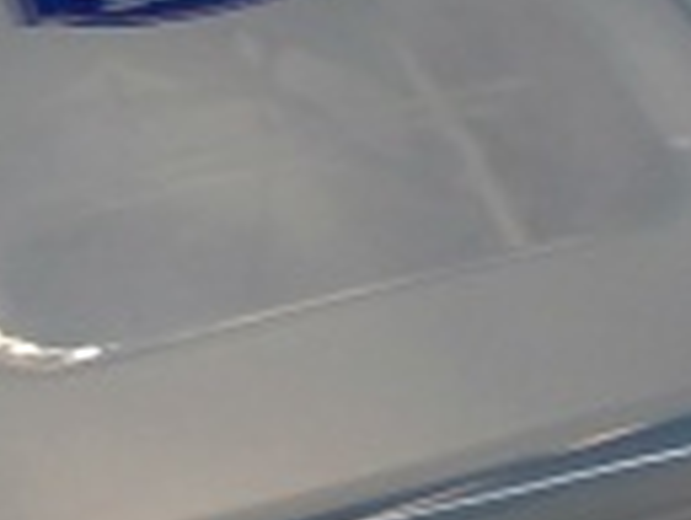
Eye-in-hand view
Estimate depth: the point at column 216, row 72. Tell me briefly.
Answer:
13.9 cm from the camera.
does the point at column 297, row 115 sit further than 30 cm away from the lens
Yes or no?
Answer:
no
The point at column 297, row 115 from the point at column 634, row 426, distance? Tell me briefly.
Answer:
Straight line: 5.1 cm.
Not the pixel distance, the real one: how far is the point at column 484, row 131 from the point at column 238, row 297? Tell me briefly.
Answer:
Best guess: 3.6 cm.
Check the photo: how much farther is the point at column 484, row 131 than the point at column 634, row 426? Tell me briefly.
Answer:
2.3 cm, approximately.
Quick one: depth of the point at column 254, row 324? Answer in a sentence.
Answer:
The camera is 11.7 cm from the point at column 254, row 324.
